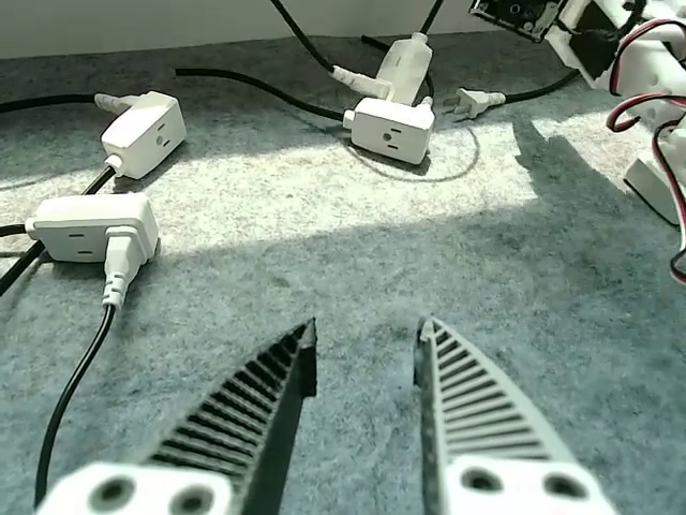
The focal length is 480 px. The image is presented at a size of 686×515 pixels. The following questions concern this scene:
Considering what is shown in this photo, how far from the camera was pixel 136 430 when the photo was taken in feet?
0.63

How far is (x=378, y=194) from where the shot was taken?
297mm

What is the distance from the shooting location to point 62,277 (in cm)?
23.3

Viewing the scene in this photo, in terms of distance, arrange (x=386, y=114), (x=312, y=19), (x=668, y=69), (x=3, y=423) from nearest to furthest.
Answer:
(x=3, y=423), (x=668, y=69), (x=386, y=114), (x=312, y=19)

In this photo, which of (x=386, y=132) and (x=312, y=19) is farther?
(x=312, y=19)

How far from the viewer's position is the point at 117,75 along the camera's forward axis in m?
0.35

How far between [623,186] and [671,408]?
16.2 centimetres

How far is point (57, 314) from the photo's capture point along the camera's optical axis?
0.721ft

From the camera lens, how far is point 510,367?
0.23m

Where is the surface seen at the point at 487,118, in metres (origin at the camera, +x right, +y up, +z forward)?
(0.109, 0.105, 0.364)

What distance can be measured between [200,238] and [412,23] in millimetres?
303

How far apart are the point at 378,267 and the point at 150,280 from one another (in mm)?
115

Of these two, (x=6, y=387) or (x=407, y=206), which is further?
(x=407, y=206)

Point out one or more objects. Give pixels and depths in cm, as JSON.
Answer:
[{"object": "loose two-prong plug", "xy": [475, 101], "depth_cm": 35.6}, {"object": "white plug", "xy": [119, 254], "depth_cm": 21.7}]

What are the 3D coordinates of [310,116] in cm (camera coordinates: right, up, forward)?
(-2.3, 10.1, 34.3)

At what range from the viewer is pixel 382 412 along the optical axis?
20.7cm

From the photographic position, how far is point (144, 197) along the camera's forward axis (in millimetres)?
234

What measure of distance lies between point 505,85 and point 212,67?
0.23 metres
